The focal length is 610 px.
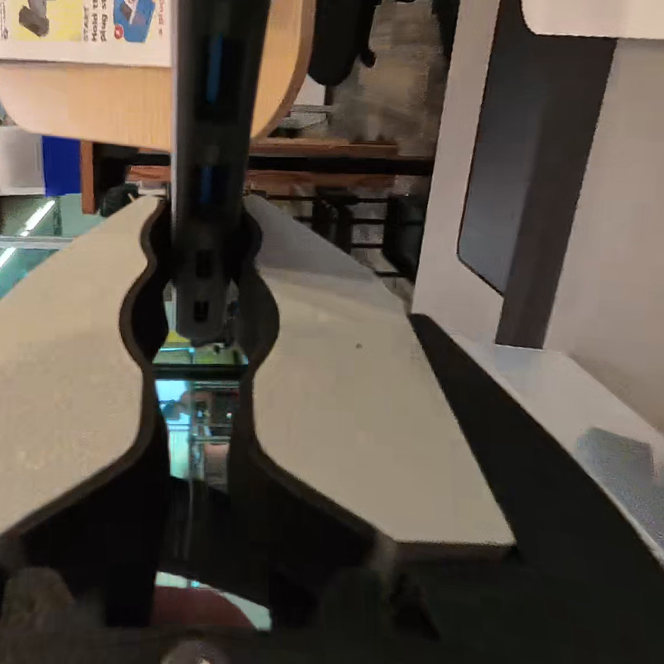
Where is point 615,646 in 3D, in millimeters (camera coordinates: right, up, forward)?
(24, -27, 65)

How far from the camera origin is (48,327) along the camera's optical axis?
0.08 m

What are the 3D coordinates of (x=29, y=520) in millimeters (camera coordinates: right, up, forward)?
(-32, -20, 62)

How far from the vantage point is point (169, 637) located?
5.3 centimetres

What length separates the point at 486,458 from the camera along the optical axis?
0.08 m

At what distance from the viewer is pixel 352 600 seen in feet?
0.20

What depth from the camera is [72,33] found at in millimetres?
276

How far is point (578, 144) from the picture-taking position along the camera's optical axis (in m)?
0.33

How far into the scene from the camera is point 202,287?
11.2cm

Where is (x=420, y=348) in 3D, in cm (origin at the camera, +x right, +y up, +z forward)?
(1.1, -0.1, 9.2)

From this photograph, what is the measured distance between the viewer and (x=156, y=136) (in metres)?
0.27

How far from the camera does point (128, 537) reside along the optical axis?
0.241ft
